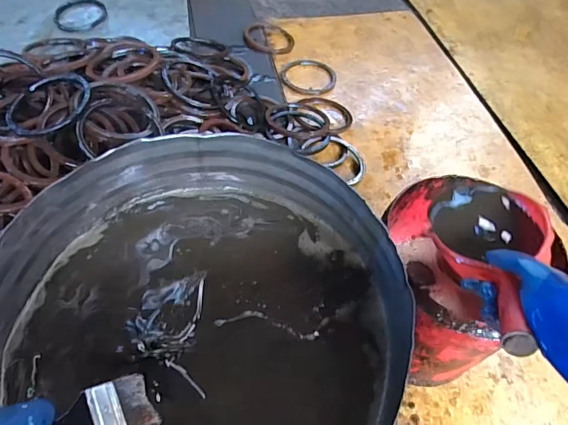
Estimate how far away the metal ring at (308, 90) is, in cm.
157.1
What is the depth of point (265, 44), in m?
1.677
